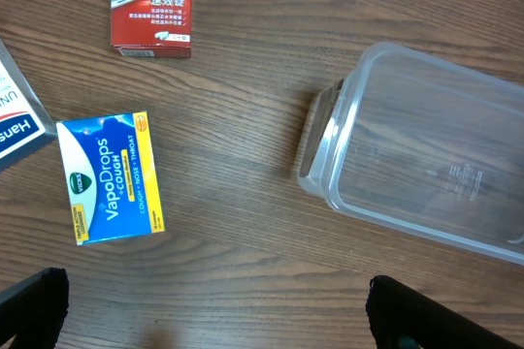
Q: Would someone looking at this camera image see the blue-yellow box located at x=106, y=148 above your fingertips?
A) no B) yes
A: B)
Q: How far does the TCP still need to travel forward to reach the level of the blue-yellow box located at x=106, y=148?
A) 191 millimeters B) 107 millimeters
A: A)
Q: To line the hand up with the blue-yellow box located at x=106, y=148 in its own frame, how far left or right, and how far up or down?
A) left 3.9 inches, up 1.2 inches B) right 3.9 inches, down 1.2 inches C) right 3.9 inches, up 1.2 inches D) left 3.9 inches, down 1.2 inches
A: D)
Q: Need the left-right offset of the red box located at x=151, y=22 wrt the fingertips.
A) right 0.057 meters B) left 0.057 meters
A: B)
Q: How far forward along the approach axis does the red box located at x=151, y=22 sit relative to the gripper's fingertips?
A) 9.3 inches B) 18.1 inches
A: A)
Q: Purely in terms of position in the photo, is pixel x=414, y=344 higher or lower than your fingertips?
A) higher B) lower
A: B)
